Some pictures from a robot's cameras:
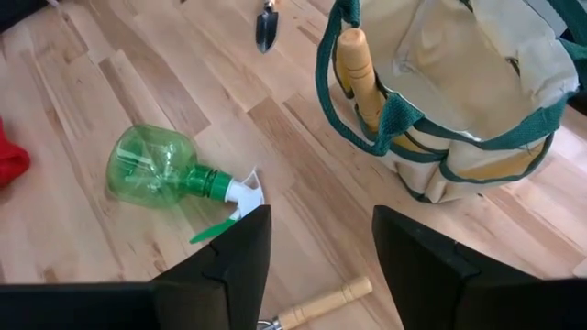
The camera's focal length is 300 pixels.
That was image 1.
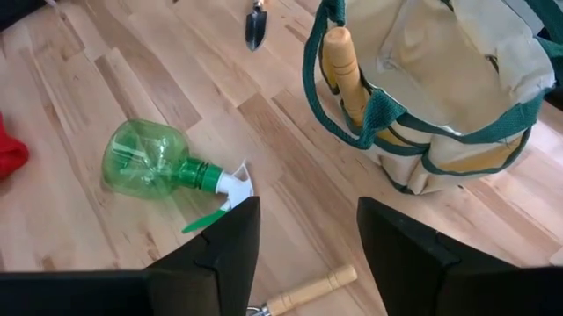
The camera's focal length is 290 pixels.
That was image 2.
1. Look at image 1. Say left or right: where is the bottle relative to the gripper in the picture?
left
